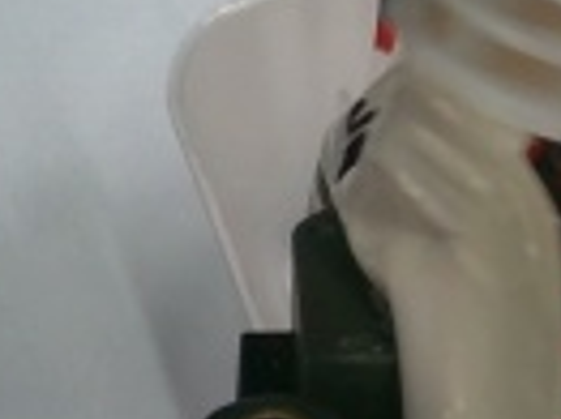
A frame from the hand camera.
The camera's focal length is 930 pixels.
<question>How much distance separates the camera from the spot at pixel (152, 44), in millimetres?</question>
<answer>318 mm</answer>
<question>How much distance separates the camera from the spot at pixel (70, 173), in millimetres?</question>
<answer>295 mm</answer>
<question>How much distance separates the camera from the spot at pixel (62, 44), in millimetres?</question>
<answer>321 mm</answer>
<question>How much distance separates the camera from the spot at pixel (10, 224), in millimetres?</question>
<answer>287 mm</answer>
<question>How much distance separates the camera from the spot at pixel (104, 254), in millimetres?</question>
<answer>279 mm</answer>
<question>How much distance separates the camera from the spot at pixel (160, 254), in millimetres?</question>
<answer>278 mm</answer>
